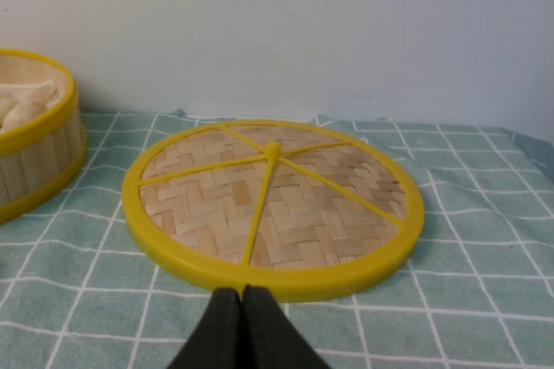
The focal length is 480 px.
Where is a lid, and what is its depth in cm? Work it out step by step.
Location: (274, 211)
Edges: (123, 183), (419, 234)
Size in pixels = sqrt((419 - 123)^2 + (234 - 183)^2) = 300 px
Real size: about 24.6 cm
Distance from the camera = focal length * real size / size in pixels = 480 * 24.6 / 300 = 39.4 cm
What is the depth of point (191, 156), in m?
0.445
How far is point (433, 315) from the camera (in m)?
0.320
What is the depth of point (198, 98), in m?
0.568
